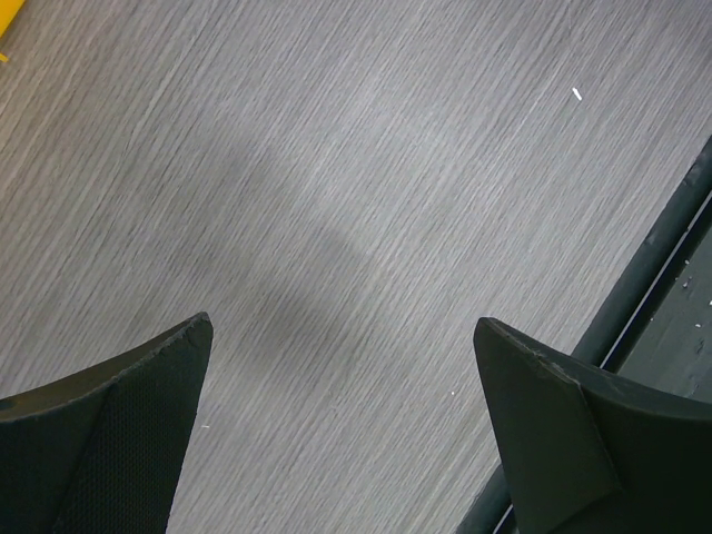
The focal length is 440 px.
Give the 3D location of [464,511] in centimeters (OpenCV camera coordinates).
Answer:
(6.9, 15.5, 27.8)

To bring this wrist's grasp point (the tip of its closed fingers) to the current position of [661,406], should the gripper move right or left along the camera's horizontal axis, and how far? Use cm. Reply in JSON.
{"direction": "right", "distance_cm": 5.2}

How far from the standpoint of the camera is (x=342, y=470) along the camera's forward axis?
256mm

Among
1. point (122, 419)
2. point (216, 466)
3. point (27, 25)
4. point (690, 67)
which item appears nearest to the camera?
point (122, 419)

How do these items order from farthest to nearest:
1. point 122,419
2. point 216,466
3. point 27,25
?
point 216,466 → point 27,25 → point 122,419

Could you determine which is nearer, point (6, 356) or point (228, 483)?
point (6, 356)

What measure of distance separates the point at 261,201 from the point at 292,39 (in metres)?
0.083

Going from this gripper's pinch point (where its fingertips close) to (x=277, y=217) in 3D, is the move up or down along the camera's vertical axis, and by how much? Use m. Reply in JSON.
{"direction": "up", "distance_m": 0.045}

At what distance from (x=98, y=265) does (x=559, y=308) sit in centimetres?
26.2

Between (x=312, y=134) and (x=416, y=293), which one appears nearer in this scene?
(x=312, y=134)

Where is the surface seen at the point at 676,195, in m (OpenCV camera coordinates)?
(0.212, -0.049, 0.286)

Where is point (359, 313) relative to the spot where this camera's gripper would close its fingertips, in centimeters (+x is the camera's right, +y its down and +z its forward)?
(0.5, 0.6, 9.6)

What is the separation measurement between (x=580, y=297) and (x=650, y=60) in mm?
150

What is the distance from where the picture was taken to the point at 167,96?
0.686ft

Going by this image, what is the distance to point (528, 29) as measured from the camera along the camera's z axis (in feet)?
0.799

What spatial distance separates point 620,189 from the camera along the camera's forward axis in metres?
0.271

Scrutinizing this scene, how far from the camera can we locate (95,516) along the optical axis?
79mm

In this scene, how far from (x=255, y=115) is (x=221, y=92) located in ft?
0.062

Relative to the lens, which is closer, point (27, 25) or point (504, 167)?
point (27, 25)

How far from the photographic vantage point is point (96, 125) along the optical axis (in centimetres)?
20.4

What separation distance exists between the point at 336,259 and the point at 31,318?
152 millimetres

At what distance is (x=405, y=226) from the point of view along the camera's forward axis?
0.244 metres

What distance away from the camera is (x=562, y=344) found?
277mm

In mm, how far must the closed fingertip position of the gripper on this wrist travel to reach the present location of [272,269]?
94

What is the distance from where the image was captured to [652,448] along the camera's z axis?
63 mm

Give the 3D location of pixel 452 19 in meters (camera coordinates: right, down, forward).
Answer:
(0.051, -0.135, 0.233)

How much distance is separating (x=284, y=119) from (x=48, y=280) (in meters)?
0.139
